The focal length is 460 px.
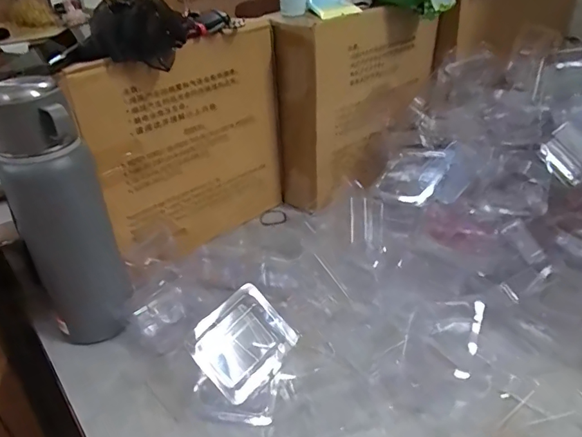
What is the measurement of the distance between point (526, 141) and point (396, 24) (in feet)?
0.788

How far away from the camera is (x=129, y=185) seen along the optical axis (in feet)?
1.780

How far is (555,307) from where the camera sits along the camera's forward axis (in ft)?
1.622

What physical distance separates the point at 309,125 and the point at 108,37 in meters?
0.291

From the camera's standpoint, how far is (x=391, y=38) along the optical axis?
68.0 centimetres

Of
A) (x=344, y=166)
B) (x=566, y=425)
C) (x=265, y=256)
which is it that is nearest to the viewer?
(x=566, y=425)

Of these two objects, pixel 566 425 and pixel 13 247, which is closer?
pixel 566 425

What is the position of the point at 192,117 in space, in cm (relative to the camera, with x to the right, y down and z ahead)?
(-12.6, -12.8, 56.8)

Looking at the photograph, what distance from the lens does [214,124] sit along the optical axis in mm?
593

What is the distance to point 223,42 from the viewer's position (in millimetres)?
559

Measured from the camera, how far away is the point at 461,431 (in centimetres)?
39.6

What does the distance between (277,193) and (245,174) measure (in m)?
0.079

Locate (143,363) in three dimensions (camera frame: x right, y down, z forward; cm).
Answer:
(-15.6, 15.3, 47.2)

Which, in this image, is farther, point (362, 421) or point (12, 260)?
point (12, 260)

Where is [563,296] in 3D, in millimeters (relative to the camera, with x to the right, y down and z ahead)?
(287, 83, 507)

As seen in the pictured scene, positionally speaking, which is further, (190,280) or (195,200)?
(195,200)

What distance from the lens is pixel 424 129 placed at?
69.5 centimetres

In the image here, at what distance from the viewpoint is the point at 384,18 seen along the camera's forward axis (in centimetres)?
63.2

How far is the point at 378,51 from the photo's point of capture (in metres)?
0.657

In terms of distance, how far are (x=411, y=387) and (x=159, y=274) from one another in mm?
300

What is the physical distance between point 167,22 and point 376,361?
0.401 meters

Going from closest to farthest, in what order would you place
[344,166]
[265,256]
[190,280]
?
[190,280]
[265,256]
[344,166]

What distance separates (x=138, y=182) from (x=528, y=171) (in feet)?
1.600
